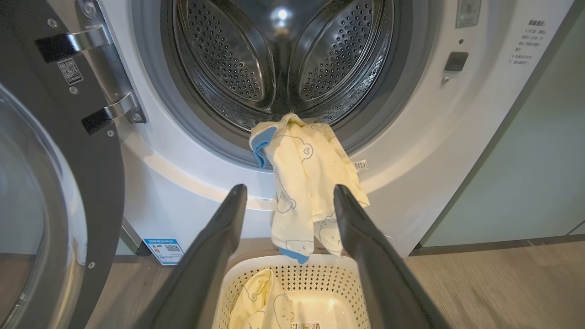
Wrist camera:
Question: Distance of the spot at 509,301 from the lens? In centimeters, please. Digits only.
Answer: 49.0

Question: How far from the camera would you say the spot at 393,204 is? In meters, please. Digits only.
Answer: 0.399

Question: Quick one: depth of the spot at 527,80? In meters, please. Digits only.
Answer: 0.256

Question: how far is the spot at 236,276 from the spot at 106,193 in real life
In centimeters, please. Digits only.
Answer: 26.9

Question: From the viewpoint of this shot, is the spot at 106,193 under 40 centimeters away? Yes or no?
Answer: Yes.

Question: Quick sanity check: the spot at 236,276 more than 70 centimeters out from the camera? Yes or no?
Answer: No.

